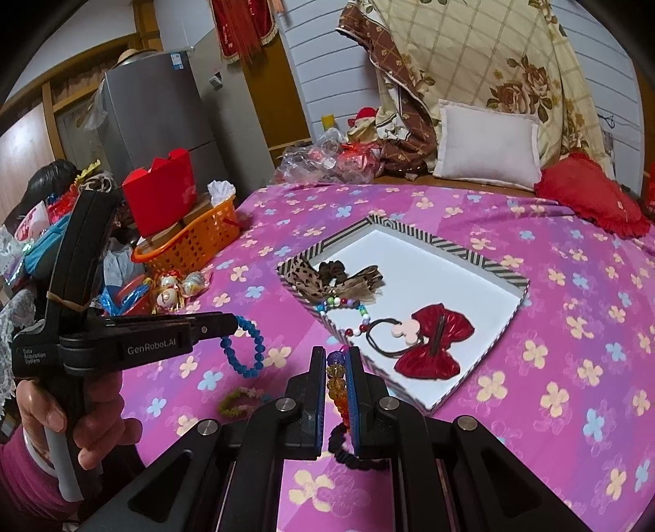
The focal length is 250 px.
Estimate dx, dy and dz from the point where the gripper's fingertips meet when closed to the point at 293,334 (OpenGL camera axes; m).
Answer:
(-0.052, -0.025, -0.218)

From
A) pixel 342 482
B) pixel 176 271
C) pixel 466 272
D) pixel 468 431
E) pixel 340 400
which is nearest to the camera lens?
pixel 468 431

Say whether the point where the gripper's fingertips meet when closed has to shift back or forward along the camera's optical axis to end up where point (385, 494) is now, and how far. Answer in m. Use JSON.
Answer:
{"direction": "forward", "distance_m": 0.038}

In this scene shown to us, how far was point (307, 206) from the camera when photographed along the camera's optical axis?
71.7 centimetres

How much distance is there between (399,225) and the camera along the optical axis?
1.432 feet

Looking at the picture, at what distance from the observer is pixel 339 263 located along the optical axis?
0.398 metres

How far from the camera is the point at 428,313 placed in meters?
0.299

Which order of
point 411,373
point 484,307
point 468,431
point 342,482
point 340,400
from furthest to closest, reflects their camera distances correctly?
point 484,307 > point 411,373 > point 342,482 > point 340,400 > point 468,431

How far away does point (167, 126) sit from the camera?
945 mm

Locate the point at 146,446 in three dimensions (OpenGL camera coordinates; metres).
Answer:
(-0.261, -0.222, -0.236)

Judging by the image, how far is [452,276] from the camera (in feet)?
1.152

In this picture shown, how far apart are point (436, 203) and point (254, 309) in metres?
0.466

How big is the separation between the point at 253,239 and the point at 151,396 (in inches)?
18.00

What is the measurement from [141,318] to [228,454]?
0.166m

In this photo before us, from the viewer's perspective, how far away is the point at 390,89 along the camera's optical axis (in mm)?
717

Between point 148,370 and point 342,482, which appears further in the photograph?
point 148,370

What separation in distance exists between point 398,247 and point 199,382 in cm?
39.8

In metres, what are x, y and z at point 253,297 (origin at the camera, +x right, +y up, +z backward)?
(-0.135, -0.011, -0.437)

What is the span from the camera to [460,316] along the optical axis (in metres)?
0.272

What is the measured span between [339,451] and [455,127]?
40.76 inches

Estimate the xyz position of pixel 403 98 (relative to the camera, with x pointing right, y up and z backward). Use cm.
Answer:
(28.0, 73.2, -72.1)

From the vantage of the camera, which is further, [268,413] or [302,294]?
[302,294]

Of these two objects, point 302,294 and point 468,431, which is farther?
point 302,294

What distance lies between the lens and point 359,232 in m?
0.485

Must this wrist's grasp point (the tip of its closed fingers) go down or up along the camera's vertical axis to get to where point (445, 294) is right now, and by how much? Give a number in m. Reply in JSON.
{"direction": "up", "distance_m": 0.031}

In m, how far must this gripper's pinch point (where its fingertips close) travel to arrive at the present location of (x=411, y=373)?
0.154

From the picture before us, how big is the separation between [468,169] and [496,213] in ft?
1.310
